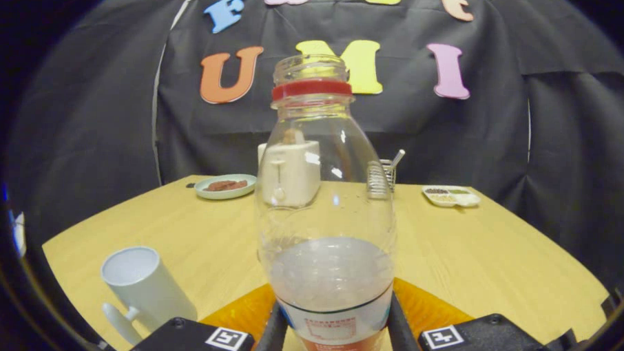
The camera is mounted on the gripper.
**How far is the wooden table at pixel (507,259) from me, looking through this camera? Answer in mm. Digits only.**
233

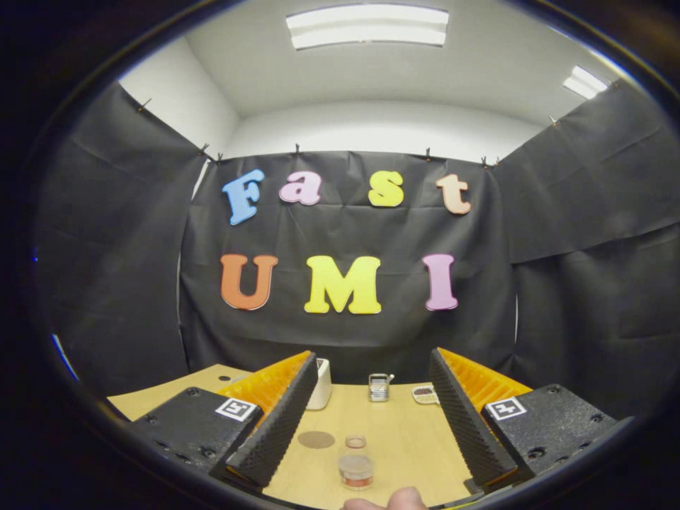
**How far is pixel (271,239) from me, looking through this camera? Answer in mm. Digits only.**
1178

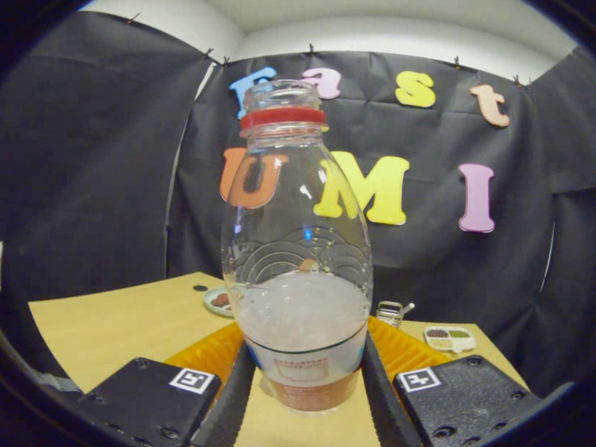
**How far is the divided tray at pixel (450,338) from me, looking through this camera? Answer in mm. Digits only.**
474

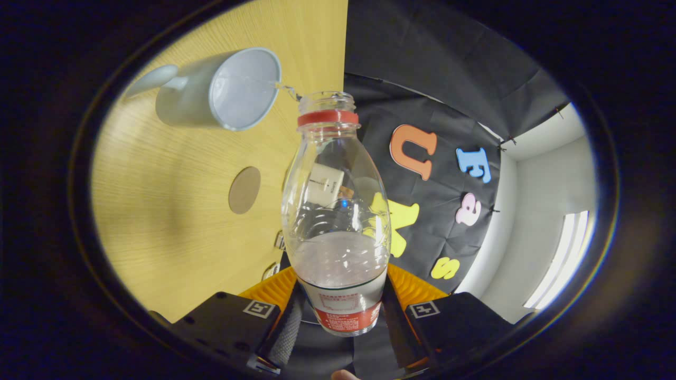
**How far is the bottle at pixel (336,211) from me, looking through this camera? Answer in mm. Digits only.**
82

